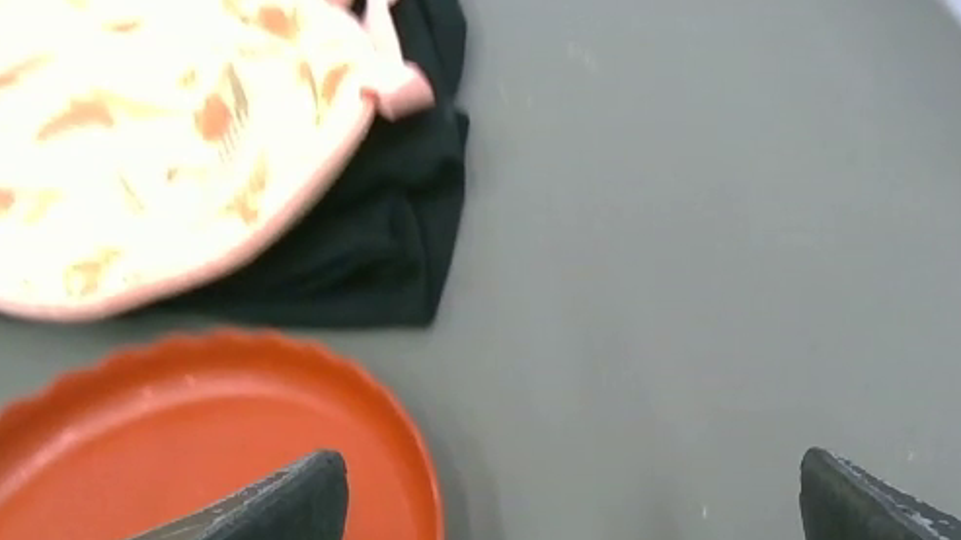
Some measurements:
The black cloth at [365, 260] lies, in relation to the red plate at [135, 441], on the right side of it in the image.
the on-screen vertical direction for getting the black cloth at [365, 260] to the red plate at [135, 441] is down
